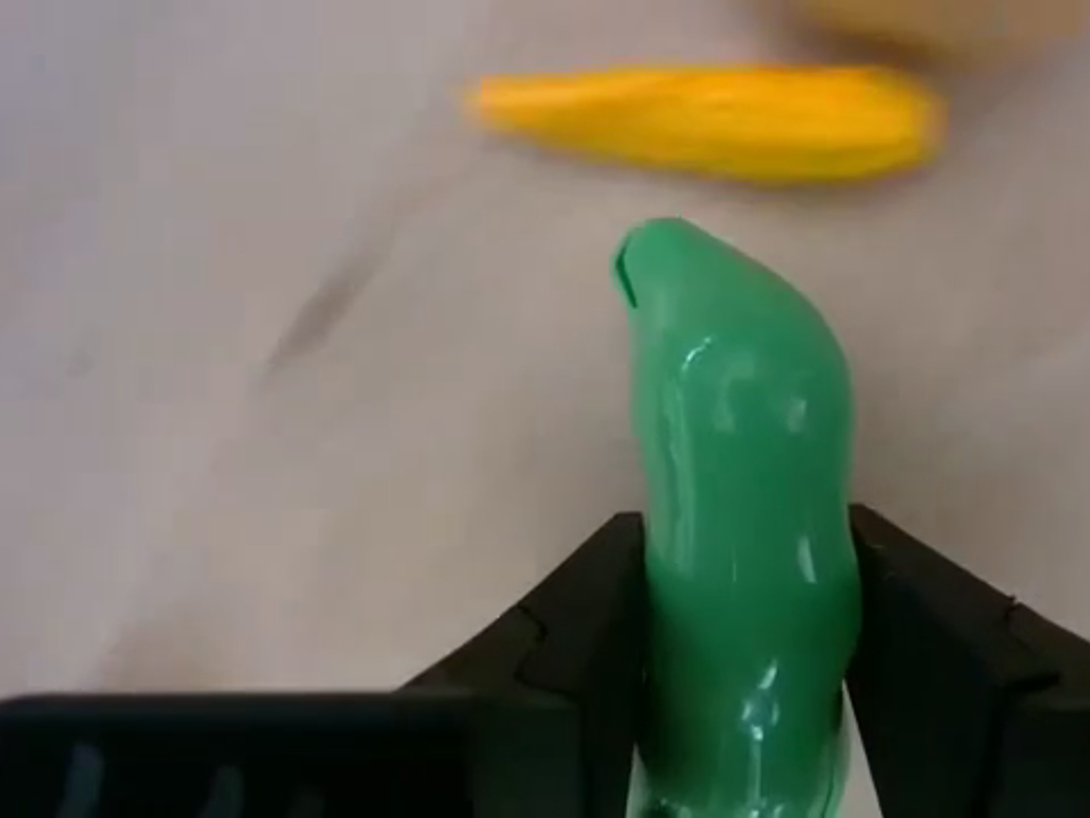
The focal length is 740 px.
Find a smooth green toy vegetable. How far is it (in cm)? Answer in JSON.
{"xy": [743, 389], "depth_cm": 7.7}
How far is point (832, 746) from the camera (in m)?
0.084
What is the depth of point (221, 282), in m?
0.124
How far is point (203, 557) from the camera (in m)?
0.129
